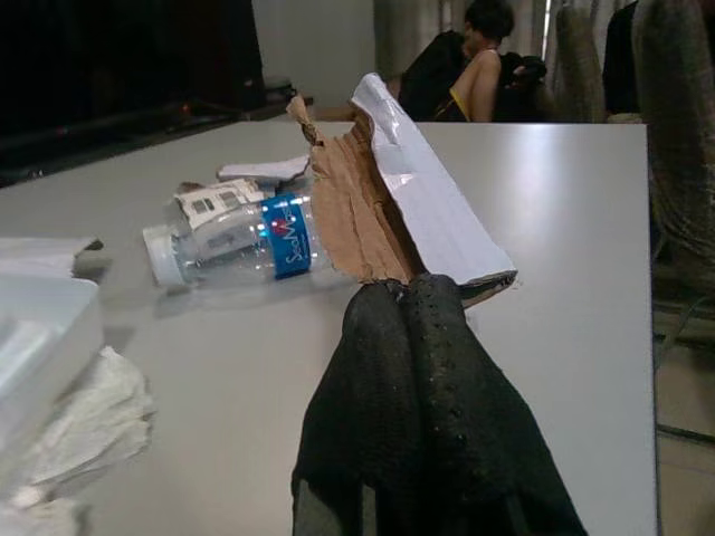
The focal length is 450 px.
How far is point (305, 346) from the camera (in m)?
0.223
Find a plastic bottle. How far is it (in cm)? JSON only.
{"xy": [257, 242], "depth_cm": 26.6}
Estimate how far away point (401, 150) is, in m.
0.147
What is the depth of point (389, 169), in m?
0.143
